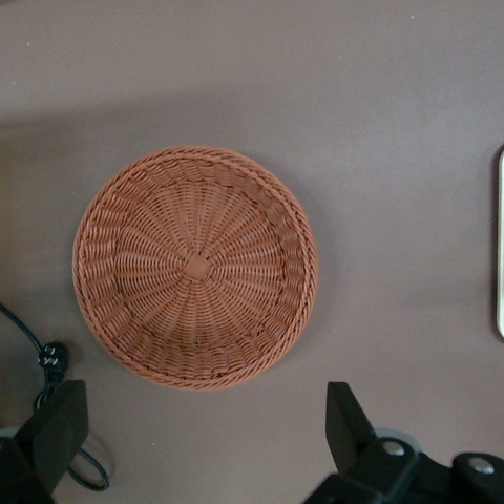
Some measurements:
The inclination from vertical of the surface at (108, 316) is 36 deg.
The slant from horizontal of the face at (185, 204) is 1 deg.
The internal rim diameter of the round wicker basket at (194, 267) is 27.2 cm.
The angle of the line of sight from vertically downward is 7 deg.
